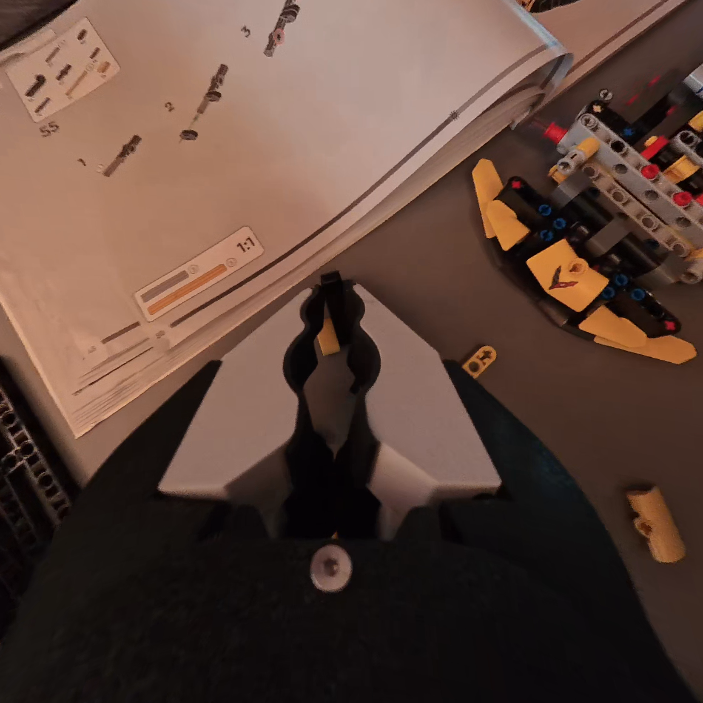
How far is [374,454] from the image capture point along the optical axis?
0.239 ft

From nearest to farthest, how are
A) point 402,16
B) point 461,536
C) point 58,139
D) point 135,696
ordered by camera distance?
1. point 135,696
2. point 461,536
3. point 402,16
4. point 58,139

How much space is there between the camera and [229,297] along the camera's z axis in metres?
0.158

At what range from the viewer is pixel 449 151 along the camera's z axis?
15.5cm

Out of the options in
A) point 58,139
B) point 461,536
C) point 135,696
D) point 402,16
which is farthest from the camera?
point 58,139

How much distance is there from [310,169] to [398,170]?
0.044 metres

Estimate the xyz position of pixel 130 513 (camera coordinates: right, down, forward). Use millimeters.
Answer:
(-39, 28, 60)

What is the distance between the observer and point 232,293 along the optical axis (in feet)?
0.518

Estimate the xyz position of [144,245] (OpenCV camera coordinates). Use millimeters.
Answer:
(-102, -53, 160)

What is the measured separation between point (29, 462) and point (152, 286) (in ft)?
0.294

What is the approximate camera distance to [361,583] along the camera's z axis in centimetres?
5.1

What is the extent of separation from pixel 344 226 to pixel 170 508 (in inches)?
5.22

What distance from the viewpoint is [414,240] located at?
0.164 metres

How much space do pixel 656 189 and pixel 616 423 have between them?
0.098 meters

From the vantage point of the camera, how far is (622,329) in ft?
0.472

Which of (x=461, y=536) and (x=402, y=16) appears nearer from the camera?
(x=461, y=536)

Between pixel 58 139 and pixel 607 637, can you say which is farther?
pixel 58 139

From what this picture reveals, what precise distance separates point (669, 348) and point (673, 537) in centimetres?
7.4

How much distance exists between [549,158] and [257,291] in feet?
0.523

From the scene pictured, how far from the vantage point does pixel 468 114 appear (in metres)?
0.137

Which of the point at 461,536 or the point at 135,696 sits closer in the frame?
the point at 135,696

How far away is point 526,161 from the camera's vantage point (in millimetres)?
170

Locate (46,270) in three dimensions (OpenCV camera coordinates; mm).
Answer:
(-149, -40, 158)
